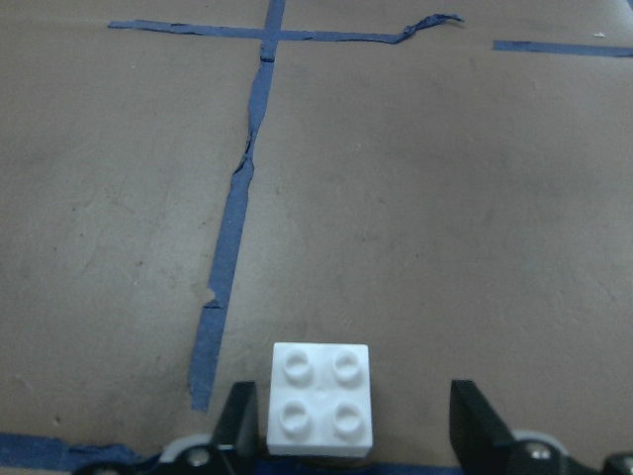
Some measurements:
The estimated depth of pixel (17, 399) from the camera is 16.2cm.
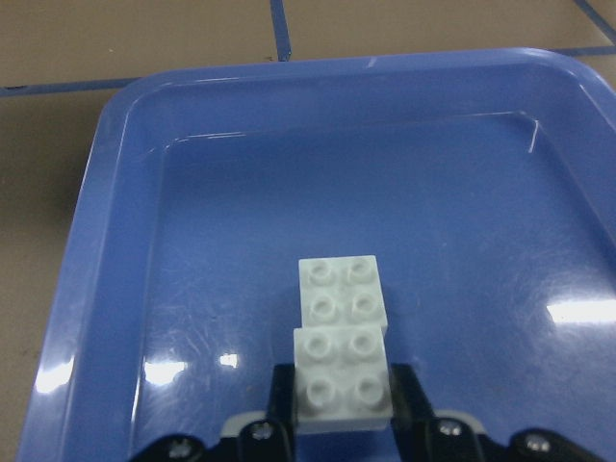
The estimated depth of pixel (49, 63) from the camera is 30.6cm.
